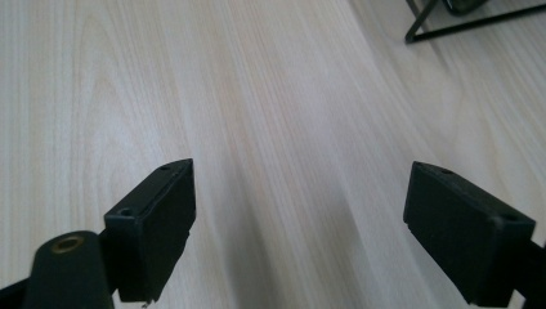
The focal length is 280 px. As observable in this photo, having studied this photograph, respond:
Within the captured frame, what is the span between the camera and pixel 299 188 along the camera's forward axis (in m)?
0.13

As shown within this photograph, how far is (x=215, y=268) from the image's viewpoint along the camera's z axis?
121mm

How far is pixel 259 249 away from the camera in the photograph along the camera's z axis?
12.4 cm

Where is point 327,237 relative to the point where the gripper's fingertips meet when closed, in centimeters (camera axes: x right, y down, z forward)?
(1.6, 3.1, 1.4)

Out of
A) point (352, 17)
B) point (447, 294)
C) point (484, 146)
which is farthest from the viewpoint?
point (352, 17)

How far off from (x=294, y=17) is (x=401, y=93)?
0.07m

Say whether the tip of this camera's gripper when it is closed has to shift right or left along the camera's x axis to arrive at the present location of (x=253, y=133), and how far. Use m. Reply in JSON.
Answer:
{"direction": "left", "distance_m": 0.019}

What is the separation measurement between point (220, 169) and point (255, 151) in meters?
0.02

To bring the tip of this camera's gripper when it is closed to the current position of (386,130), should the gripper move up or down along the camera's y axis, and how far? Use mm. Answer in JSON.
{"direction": "up", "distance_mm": 19}

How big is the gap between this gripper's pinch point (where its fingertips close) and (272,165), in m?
0.03

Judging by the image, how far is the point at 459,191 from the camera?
0.07 meters

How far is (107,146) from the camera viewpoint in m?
0.14

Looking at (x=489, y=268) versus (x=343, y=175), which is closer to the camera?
(x=489, y=268)

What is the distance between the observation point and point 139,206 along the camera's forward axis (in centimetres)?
6.4

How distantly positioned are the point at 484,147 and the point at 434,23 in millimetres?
79

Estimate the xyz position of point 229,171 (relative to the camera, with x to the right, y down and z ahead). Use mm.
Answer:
(-20, 8, 134)

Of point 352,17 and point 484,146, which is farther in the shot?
point 352,17

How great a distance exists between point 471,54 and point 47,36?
0.24m

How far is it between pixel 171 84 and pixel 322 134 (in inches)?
3.29

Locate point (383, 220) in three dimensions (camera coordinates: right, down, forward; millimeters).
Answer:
(51, 31, 130)

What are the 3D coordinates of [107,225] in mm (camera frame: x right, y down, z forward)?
(-36, 16, 61)

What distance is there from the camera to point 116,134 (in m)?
0.14

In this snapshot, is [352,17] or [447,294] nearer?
[447,294]

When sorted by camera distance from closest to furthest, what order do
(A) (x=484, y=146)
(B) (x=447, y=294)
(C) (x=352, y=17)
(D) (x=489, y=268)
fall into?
(D) (x=489, y=268) → (B) (x=447, y=294) → (A) (x=484, y=146) → (C) (x=352, y=17)

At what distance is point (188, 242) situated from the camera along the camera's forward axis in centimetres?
12.4

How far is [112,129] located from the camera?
0.14 m
